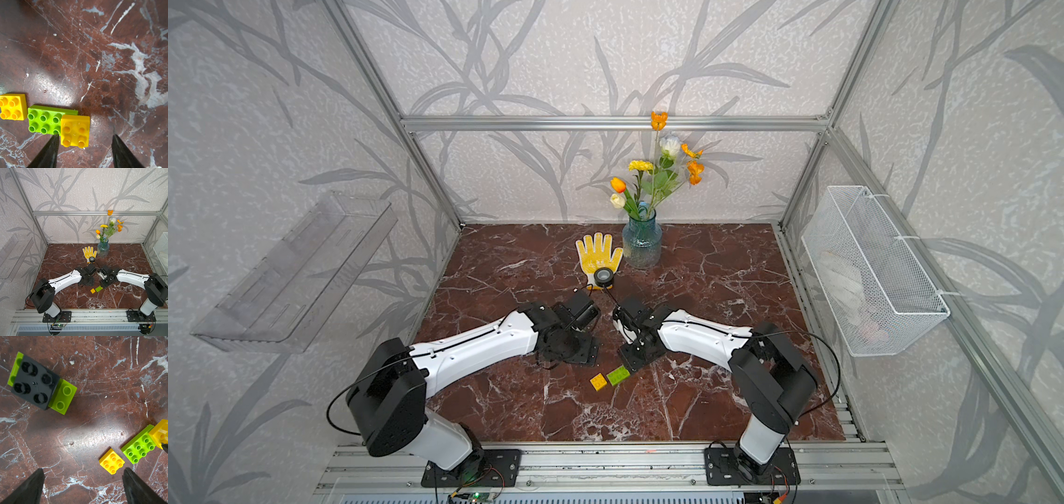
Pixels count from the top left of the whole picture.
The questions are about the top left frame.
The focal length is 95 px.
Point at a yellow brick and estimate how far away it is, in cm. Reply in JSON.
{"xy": [75, 131], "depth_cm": 10.2}
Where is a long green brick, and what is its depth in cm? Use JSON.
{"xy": [46, 121], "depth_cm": 11.5}
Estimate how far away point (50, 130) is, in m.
0.119
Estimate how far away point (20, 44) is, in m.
0.114
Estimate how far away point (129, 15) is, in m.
0.092
